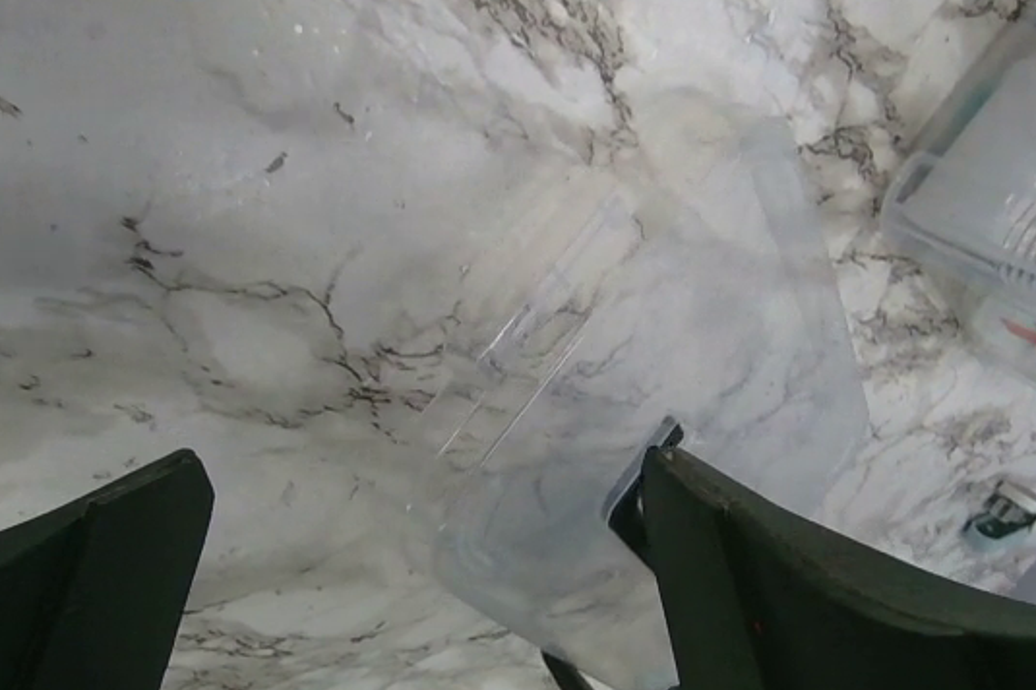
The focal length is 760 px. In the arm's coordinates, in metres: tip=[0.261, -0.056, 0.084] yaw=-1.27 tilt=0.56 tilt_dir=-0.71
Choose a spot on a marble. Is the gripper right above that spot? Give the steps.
Marble: pixel (167, 188)
Going straight down, the gripper lands at: (304, 305)
Gap right in the picture ≈ -0.027 m
Gap up in the picture ≈ 0.037 m
Picture right, in the arm's axes = (cos(yaw), sin(yaw)) = (cos(-1.27), sin(-1.27)) = (0.296, -0.955)
Picture up, in the arm's axes = (-sin(yaw), cos(yaw)) = (0.955, 0.296)
Move = gap right × picture right + gap up × picture up = -0.027 × (0.296, -0.955) + 0.037 × (0.955, 0.296) = (0.027, 0.037) m
New position = tip + move = (0.261, -0.056) + (0.027, 0.037) = (0.288, -0.019) m
Length of the move = √(0.027² + 0.037²) = 0.046 m
Lined up (within 0.02 m)? 0.046 ≥ 0.02, so no
